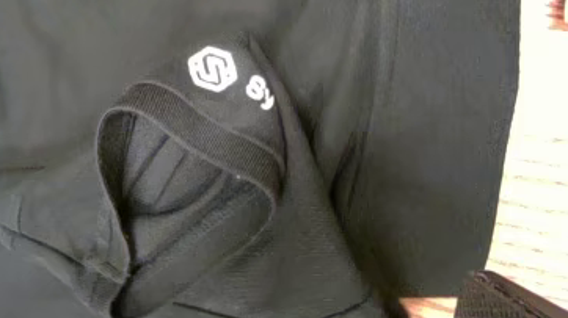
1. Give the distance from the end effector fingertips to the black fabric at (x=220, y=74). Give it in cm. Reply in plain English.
Estimated at 15.0 centimetres.
